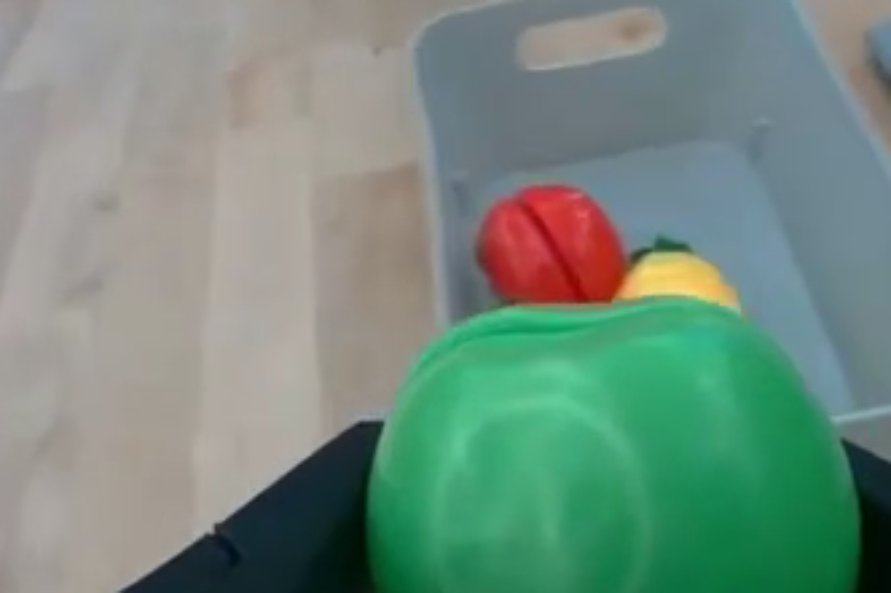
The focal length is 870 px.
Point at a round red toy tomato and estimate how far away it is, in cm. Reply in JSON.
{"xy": [554, 261], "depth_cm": 29.4}
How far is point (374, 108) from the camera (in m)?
0.424
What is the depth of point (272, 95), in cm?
44.0
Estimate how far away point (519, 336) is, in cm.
8.6
